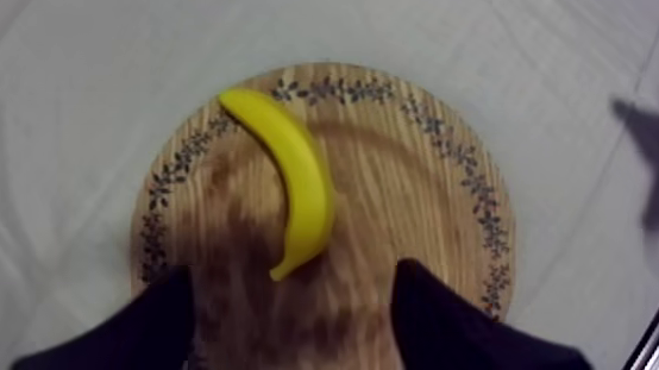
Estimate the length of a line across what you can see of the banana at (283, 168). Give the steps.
True size ≈ 14.0 cm
Endpoints: (261, 93), (310, 258)
Apparent size = √((310 - 261)² + (258 - 93)²) = 172 px
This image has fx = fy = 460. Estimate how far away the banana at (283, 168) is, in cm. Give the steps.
Distance from the camera = focal length × true size / apparent size = 460 × 14.0 / 172 = 37.4 cm
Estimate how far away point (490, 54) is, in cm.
38.0
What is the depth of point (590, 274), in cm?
33.7
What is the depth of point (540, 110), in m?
0.37
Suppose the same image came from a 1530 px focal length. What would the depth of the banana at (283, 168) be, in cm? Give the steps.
Distance from the camera = focal length × true size / apparent size = 1530 × 14.0 / 172 = 124.5 cm
